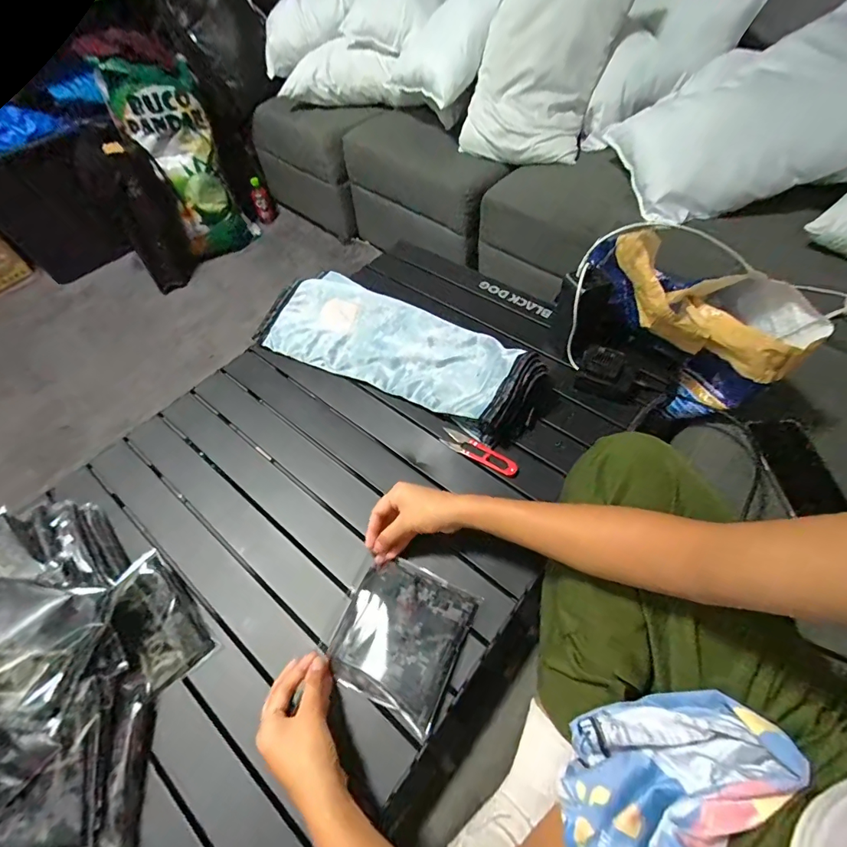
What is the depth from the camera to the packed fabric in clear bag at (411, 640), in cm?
46.9
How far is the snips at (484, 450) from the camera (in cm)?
60.3
